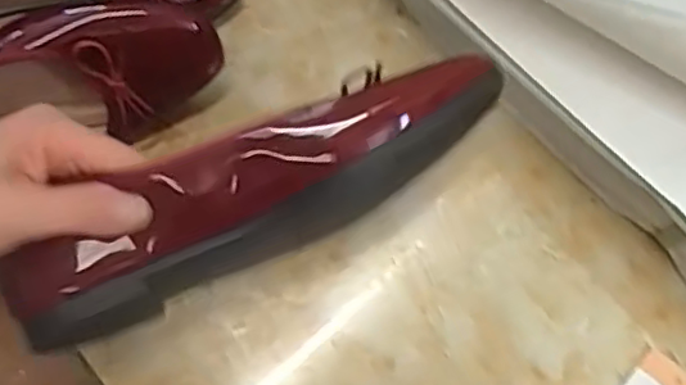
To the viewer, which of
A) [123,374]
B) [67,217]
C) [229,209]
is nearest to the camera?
[67,217]

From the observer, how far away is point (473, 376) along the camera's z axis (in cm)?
42.4

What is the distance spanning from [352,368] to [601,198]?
178mm

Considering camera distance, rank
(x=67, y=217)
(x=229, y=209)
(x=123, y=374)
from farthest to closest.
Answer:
(x=123, y=374) > (x=229, y=209) > (x=67, y=217)

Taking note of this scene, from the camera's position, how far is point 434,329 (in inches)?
16.98

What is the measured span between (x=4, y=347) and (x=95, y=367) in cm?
5.6

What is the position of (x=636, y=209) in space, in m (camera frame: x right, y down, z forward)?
(0.170, 0.010, 0.449)

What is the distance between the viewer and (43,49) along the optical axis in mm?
391

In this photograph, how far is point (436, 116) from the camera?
1.091ft

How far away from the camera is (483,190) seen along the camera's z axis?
0.451 m

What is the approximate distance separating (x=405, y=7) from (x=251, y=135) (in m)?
0.195

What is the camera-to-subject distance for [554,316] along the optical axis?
43.7 centimetres

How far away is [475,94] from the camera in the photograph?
1.119ft

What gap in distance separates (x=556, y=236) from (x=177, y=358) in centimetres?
23.0

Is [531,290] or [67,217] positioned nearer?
[67,217]

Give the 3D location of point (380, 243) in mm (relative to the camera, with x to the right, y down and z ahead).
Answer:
(22, 29, 439)

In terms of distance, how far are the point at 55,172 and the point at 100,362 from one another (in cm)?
15.4

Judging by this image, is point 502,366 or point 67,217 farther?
point 502,366

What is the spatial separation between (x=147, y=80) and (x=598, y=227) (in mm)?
277

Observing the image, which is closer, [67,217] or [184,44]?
[67,217]

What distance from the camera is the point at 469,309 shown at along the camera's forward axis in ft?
1.426

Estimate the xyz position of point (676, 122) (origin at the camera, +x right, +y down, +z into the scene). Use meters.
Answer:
(0.172, -0.036, 0.400)

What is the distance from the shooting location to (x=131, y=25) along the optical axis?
409mm
